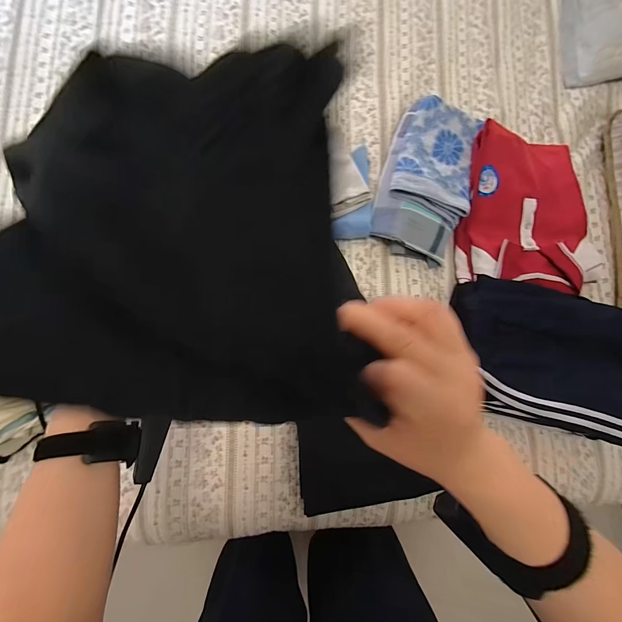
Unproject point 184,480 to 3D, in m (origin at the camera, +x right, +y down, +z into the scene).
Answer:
(-0.219, 0.293, 0.545)

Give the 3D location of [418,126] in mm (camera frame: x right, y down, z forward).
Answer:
(215, -370, 633)

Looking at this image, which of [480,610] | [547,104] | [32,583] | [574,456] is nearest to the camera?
[32,583]

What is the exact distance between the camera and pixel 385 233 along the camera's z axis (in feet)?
1.980

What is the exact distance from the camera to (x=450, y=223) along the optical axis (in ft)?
2.040

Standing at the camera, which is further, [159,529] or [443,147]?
[443,147]

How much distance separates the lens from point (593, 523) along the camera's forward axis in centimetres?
109.7

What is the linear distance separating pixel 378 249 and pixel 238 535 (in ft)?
1.943

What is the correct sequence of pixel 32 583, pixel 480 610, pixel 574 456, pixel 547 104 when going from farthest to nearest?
pixel 547 104 → pixel 574 456 → pixel 480 610 → pixel 32 583

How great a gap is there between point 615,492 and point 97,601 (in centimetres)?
91.1

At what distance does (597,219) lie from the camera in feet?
2.373

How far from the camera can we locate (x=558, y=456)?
2.122ft

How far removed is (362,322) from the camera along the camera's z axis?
0.562ft

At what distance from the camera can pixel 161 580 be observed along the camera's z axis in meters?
0.678

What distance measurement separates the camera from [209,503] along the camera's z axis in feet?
1.796

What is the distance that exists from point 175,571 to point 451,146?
1103 millimetres

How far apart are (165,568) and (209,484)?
368mm

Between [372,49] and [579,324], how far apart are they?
71.5 centimetres

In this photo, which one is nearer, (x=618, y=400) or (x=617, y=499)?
(x=618, y=400)

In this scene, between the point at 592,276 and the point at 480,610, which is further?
the point at 592,276

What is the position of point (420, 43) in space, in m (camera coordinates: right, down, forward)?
(0.252, -0.612, 0.725)

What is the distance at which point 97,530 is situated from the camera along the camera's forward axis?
0.869 ft

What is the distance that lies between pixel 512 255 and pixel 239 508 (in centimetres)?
69.7
